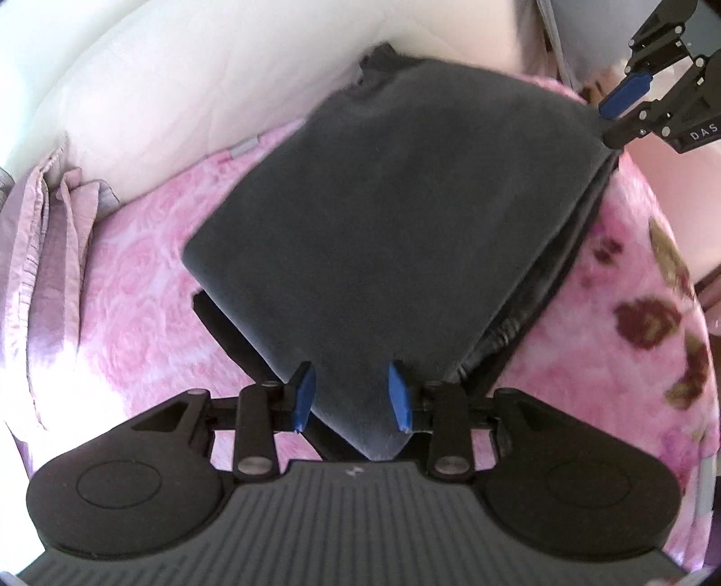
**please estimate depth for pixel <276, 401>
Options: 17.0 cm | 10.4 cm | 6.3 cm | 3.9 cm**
10.4 cm

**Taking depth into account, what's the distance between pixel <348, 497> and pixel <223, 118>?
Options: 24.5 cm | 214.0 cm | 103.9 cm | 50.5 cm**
50.5 cm

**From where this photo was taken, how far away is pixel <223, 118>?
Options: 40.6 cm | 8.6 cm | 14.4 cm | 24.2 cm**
40.6 cm

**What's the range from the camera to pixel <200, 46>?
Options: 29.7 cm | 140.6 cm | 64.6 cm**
29.7 cm

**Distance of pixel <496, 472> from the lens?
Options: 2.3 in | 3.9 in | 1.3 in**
2.3 in

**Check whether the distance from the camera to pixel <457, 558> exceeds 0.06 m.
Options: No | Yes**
No

